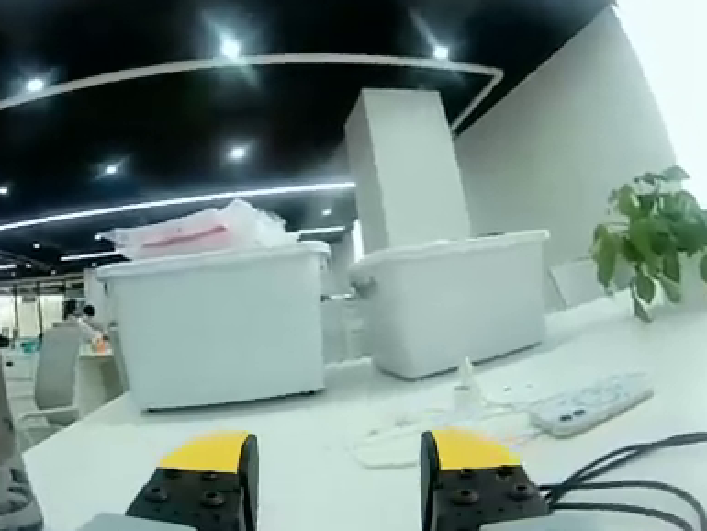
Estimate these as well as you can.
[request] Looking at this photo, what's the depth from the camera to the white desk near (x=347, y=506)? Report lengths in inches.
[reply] 11 inches
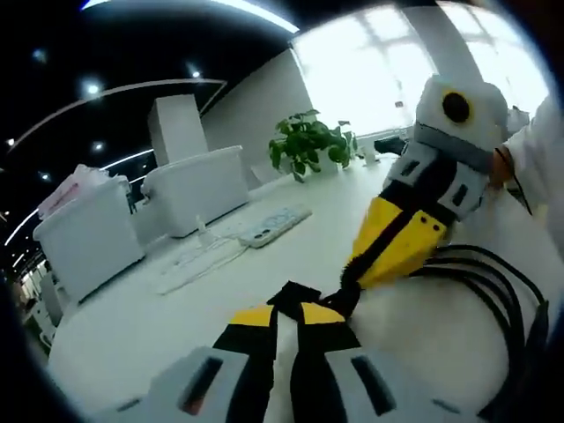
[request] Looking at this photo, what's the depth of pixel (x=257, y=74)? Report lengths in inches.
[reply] 100 inches
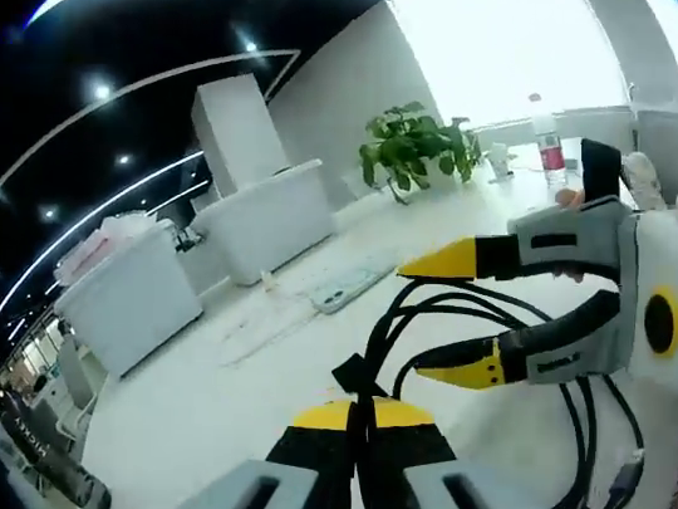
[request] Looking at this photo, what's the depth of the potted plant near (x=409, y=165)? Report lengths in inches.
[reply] 32 inches
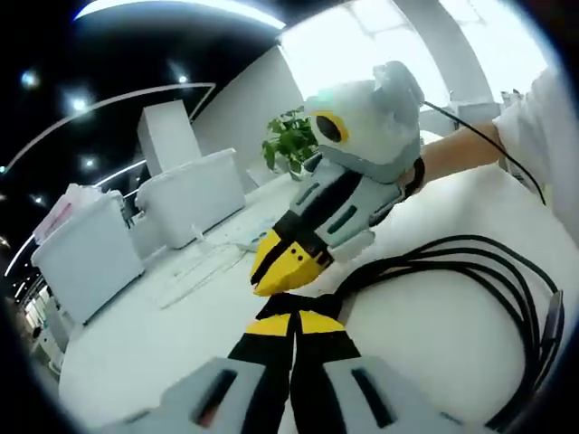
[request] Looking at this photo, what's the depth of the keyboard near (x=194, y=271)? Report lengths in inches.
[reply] 12 inches
